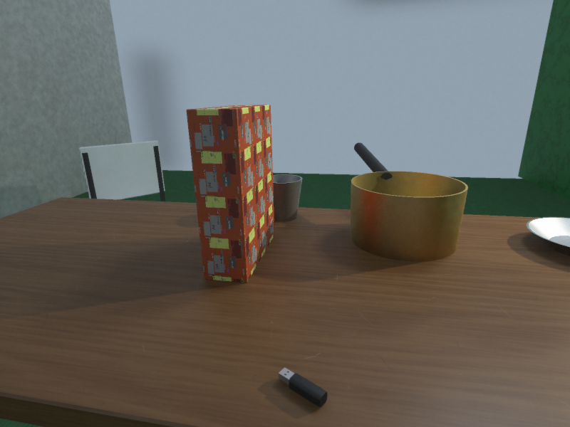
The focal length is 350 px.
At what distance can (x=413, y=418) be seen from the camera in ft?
0.83

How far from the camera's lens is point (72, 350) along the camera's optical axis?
329 millimetres

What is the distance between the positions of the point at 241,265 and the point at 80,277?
0.22m

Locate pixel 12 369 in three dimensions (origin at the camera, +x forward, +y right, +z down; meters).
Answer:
(0.307, -0.241, 0.138)

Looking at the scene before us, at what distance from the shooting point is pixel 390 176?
0.61m

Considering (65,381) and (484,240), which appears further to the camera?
(484,240)

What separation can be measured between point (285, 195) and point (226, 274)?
231 millimetres

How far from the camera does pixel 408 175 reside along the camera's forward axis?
0.61 m

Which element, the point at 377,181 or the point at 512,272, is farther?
the point at 377,181

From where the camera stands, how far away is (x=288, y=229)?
0.62 m

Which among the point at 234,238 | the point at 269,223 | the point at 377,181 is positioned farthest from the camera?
the point at 377,181

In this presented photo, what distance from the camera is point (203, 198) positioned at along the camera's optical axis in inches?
16.32

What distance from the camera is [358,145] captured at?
0.75m

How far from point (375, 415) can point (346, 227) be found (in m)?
0.39

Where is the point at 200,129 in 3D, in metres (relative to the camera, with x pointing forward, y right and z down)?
(0.388, -0.095, -0.094)

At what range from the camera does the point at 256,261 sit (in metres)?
0.48

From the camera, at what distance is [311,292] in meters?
0.42

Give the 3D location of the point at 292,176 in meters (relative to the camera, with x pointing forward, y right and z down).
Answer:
(0.682, 0.015, -0.074)

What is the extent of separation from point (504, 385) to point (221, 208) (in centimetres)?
32.1

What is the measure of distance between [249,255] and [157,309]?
12.4cm

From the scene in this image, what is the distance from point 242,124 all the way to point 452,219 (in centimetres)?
31.2

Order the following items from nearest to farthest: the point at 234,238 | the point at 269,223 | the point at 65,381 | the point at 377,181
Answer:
the point at 65,381 → the point at 234,238 → the point at 269,223 → the point at 377,181
